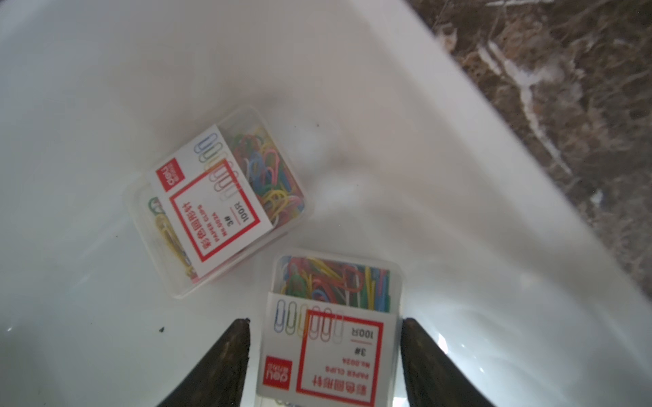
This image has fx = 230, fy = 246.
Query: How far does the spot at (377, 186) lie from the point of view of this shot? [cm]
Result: 11.0 centimeters.
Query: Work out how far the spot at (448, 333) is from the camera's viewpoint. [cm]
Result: 10.2 centimeters.
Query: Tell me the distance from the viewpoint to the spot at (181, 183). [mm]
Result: 92 millimeters.
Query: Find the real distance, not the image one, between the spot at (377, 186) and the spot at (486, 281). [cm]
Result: 6.4 centimeters.
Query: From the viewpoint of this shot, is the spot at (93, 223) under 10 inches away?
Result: Yes.
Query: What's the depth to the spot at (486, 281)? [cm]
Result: 10.4 centimeters.
